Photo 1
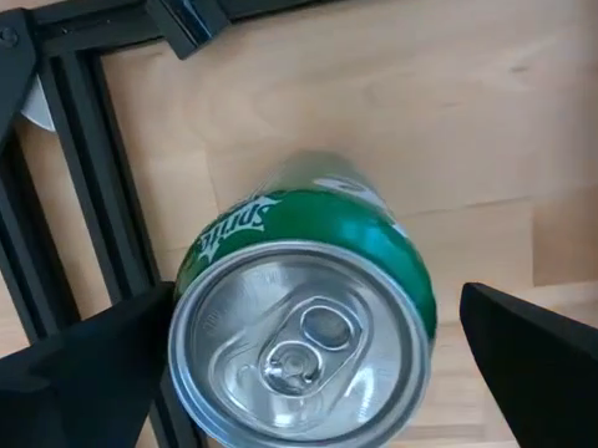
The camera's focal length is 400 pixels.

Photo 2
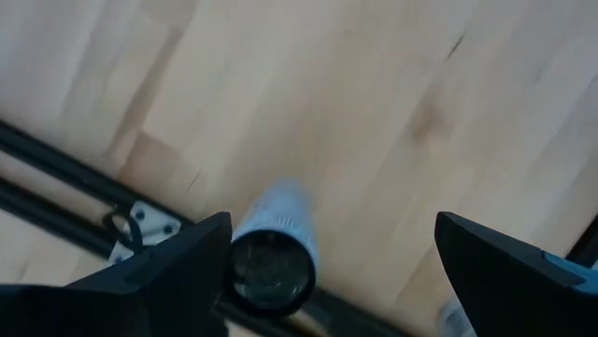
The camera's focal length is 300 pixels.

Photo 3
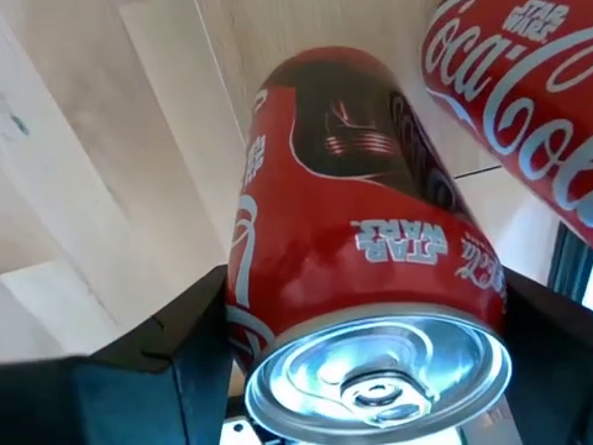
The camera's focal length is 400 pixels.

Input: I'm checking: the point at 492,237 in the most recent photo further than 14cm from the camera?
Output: yes
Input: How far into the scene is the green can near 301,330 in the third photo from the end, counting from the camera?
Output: 8.5cm
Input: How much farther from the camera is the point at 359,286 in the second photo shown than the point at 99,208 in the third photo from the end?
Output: 14.3cm
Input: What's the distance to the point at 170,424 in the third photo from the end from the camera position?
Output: 22.6cm
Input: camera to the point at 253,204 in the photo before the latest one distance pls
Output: 32.1cm
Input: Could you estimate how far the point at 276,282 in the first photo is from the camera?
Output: 8.5cm
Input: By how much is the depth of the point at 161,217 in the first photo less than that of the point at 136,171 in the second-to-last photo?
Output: 10.6cm
